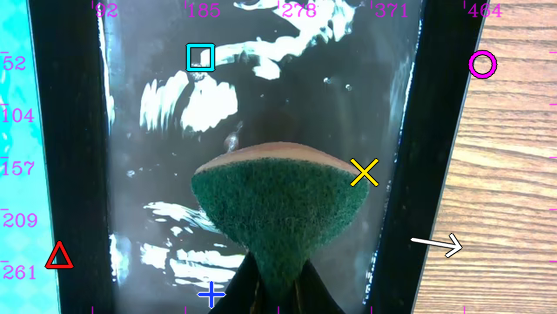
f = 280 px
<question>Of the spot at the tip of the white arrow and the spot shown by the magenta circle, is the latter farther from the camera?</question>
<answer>no</answer>
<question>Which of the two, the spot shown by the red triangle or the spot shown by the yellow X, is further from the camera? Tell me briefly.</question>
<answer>The spot shown by the yellow X is the more distant one.</answer>
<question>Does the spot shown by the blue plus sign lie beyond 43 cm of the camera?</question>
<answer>no</answer>
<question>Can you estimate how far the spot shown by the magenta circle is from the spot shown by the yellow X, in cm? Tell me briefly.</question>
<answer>That's roughly 9.5 cm.</answer>
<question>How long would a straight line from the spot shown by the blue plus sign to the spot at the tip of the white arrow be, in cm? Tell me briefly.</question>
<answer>It's about 17.6 cm.</answer>
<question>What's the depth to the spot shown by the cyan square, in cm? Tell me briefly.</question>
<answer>I'd say 15.4 cm.</answer>
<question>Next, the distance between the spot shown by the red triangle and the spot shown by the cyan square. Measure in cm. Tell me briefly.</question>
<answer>Looks like 12.1 cm.</answer>
